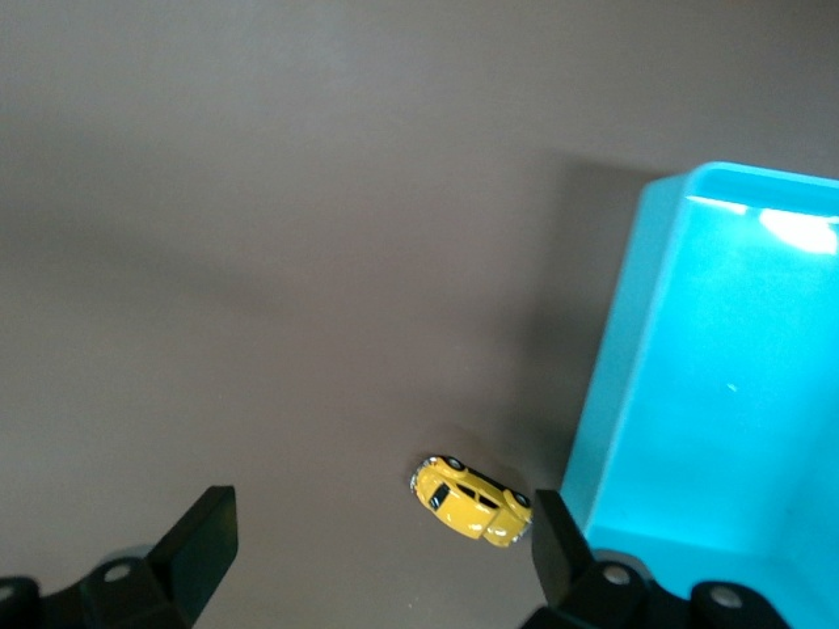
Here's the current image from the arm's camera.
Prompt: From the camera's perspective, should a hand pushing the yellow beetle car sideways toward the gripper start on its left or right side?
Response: right

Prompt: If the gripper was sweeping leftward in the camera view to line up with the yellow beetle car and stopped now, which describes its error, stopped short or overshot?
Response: overshot

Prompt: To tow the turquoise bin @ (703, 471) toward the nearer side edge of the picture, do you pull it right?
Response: yes

